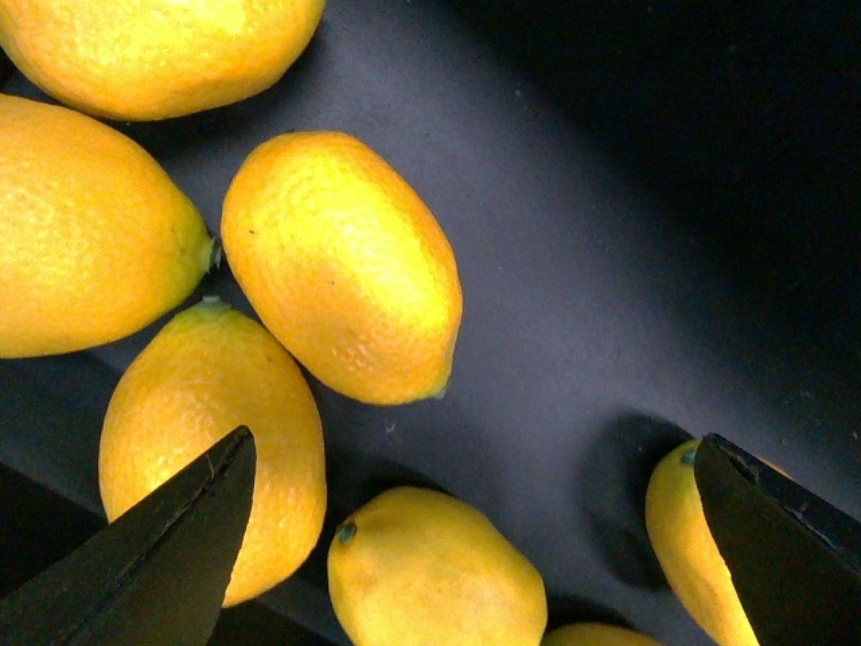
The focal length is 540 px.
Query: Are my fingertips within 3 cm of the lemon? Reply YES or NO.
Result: NO
